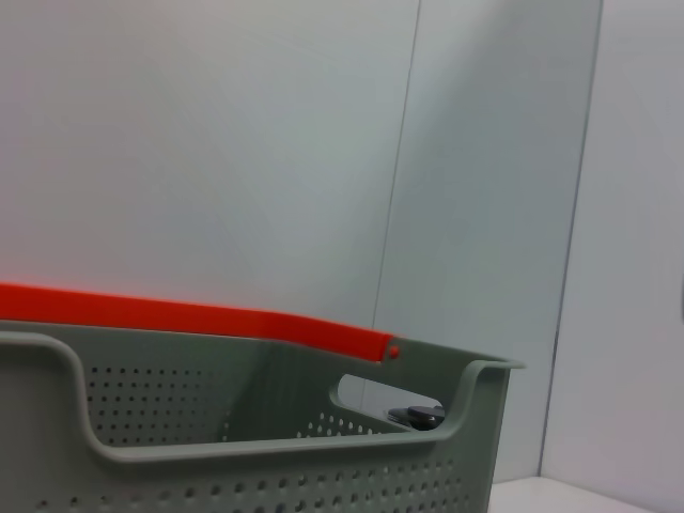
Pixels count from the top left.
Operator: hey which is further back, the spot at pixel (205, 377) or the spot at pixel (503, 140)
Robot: spot at pixel (503, 140)
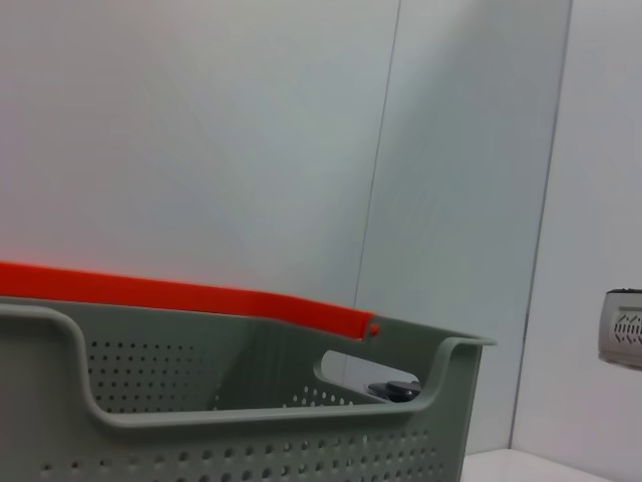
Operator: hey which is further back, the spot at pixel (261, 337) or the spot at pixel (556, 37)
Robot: spot at pixel (556, 37)
